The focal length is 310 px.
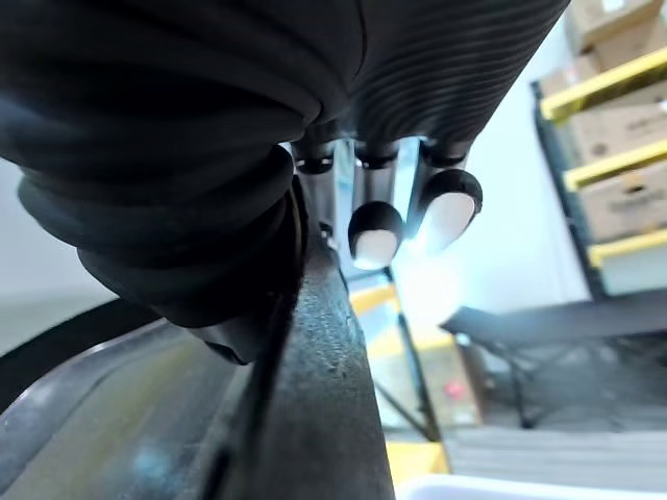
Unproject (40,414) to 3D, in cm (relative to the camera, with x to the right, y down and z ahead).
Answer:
(-16.1, 8.6, 17.5)

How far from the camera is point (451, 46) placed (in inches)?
2.42

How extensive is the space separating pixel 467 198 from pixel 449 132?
2.3 cm

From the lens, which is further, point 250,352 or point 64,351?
point 64,351

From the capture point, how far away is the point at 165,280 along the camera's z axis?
0.215ft

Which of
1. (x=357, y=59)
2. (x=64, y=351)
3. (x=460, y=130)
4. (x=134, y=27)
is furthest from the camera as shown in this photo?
(x=64, y=351)

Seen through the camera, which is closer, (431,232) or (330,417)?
(330,417)

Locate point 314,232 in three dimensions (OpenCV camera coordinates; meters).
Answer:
(-0.004, -0.009, 0.094)

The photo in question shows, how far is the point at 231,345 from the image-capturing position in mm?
85

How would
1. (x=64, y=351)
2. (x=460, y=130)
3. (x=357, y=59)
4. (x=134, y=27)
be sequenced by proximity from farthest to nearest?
1. (x=64, y=351)
2. (x=460, y=130)
3. (x=357, y=59)
4. (x=134, y=27)

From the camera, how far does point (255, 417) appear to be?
0.047 metres

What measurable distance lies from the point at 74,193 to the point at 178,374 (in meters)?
0.111

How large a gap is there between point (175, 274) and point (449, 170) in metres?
0.086

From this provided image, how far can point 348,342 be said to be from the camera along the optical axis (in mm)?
76

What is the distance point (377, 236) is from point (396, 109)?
41mm

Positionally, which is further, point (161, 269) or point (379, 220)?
point (379, 220)

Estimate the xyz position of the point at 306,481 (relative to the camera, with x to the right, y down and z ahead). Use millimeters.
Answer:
(-3, 33, 48)

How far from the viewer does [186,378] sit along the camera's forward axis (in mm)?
137

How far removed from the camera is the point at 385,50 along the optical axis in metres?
0.063

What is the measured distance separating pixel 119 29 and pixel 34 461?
24.4 centimetres

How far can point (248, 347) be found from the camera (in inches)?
3.34

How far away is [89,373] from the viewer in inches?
6.48

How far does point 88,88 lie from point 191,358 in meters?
0.130
